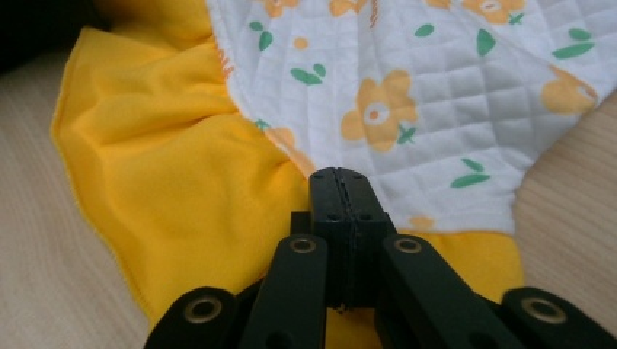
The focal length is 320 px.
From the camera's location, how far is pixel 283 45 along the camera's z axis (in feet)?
0.49

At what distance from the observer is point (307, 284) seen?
0.06 meters

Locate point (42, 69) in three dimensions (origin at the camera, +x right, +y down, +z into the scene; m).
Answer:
(-0.140, -0.055, 0.166)

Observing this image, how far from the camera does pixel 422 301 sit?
0.05 m

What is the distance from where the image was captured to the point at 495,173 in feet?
0.39

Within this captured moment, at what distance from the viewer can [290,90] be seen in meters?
0.13

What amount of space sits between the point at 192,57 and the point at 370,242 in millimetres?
102

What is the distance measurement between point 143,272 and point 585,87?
15.7 centimetres

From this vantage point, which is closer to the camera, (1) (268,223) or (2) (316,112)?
(1) (268,223)

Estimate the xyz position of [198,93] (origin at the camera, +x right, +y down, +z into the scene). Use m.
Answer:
(-0.040, -0.030, 0.117)

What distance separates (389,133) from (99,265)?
4.44 inches

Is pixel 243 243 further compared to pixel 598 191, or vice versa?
pixel 598 191

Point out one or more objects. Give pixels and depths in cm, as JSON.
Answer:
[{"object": "yellow skirt", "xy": [182, 167], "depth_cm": 9.8}]

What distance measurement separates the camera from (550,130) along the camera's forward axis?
0.12 metres

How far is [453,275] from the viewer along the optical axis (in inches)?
2.36

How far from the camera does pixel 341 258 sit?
0.08 m

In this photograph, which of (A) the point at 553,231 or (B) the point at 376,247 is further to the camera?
(A) the point at 553,231

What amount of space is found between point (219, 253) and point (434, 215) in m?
0.07
